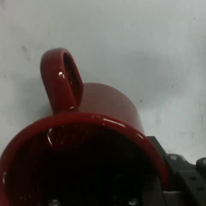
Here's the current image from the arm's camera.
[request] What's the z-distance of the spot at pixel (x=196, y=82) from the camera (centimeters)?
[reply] 23.4 cm
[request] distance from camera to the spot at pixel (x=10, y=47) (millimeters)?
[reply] 243 mm
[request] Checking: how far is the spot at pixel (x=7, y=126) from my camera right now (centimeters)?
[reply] 25.9 cm
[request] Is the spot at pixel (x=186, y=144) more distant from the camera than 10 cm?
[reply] yes
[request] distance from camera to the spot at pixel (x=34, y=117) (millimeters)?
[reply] 254 mm
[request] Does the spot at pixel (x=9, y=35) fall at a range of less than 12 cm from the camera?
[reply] no
